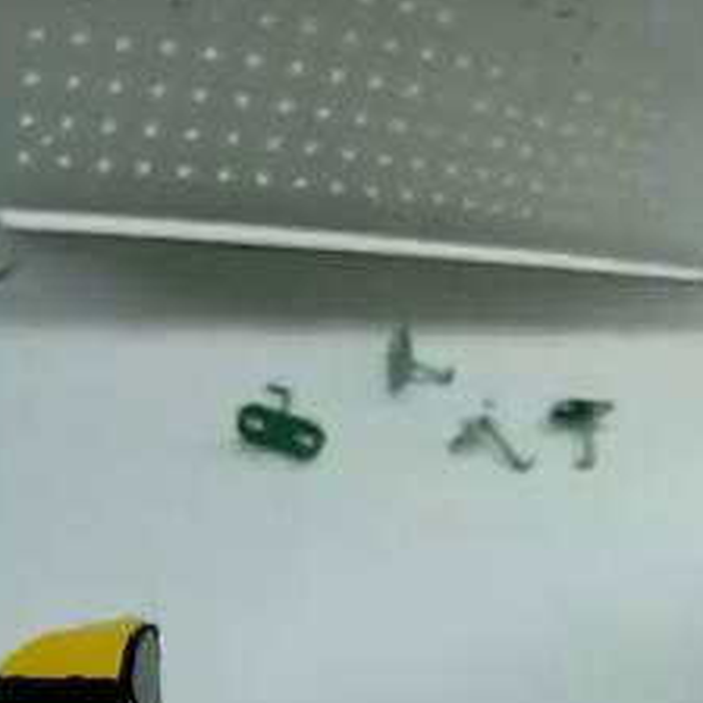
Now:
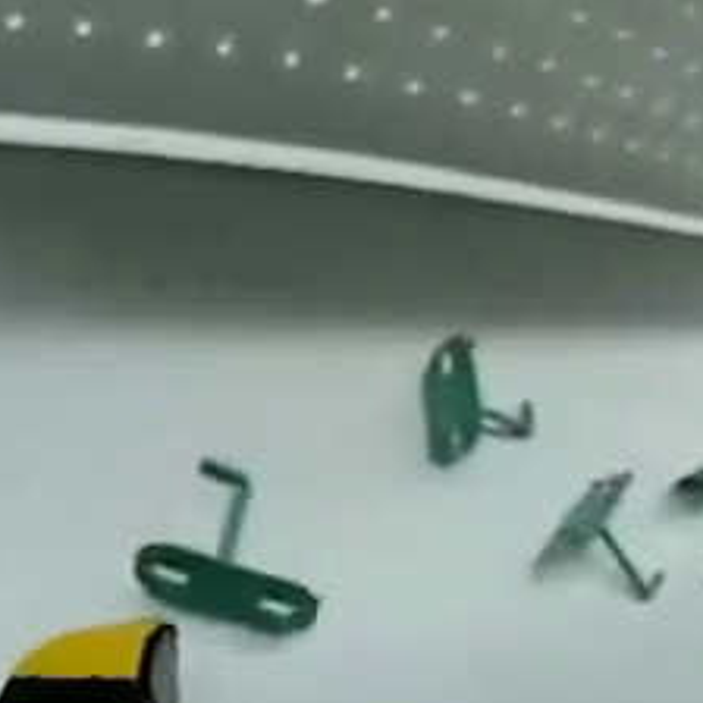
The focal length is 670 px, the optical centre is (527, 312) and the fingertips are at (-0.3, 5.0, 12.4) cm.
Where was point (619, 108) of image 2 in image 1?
[546, 174]
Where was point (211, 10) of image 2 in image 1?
[268, 125]
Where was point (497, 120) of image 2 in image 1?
[458, 192]
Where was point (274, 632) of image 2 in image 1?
[299, 458]
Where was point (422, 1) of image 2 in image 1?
[402, 104]
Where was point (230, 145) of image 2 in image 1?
[279, 229]
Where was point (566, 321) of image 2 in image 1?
[512, 332]
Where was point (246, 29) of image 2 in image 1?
[290, 137]
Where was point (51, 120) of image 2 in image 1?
[162, 219]
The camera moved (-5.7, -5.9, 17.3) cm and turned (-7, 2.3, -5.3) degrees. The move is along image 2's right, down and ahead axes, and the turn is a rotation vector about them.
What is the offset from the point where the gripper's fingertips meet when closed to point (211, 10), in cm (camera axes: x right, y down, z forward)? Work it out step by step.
In image 1: (268, 125)
Lens distortion: too large to triangulate
Depth by eye: about 19.0 cm
Right of the camera: about -10.6 cm
Down from the camera: about -10.1 cm
Offset = (right, down, depth) - fingertips = (-10.6, -10.1, 19.0) - (-0.3, 5.0, 12.4) = (-10.3, -15.1, 6.6) cm
Would closing now pinch that exact spot? no
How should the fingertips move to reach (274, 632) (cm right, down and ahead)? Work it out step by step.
In image 1: (299, 458)
Lens distortion: too large to triangulate
Depth by eye: about 14.2 cm
Right of the camera: about -6.2 cm
Down from the camera: about 7.8 cm
Offset = (right, down, depth) - fingertips = (-6.2, 7.8, 14.2) - (-0.3, 5.0, 12.4) = (-5.9, 2.8, 1.8) cm
Would closing now pinch that exact spot? no
